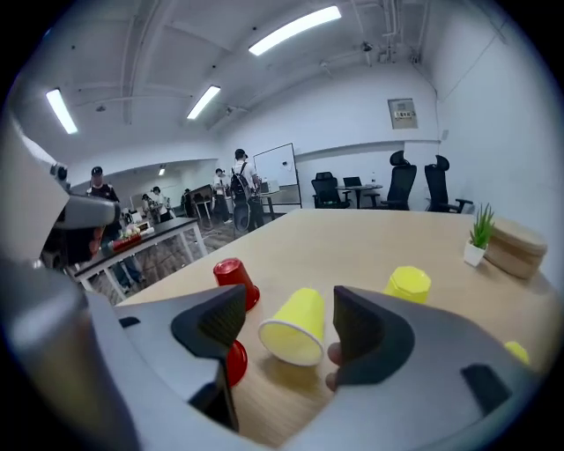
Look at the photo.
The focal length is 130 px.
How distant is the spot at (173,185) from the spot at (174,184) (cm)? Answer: Best guess: 7.0 centimetres.
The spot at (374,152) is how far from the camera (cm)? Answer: Roughly 195.8 centimetres.
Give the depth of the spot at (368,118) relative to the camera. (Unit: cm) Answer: Maybe 172.1 centimetres.
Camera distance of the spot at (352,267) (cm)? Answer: About 25.9 centimetres from the camera.
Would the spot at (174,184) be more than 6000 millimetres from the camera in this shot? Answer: No
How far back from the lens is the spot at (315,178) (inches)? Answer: Close to 109.0 inches.
